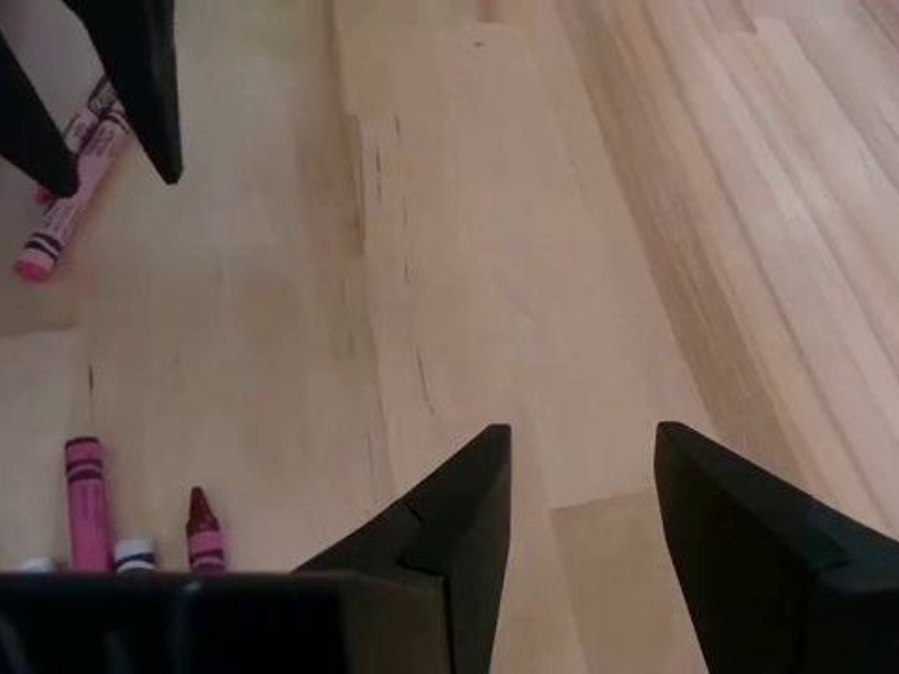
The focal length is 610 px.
How far left/right must the TCP travel to sit in line with the maroon crayon at pixel <206, 543>? -> Seen from the wrist camera, the maroon crayon at pixel <206, 543> is offset from the fingertips by 9.9 centimeters to the left.
Please report the distance between the fingertips and the pink crayon at pixel <81, 450>. -> The distance separating the pink crayon at pixel <81, 450> from the fingertips is 15.1 centimeters.
Please tell me if, in the camera image, the end effector must shift up or down to be aimed at the maroon crayon at pixel <206, 543>. -> In the camera picture, the jaws need to travel toward the maroon crayon at pixel <206, 543> by going down.
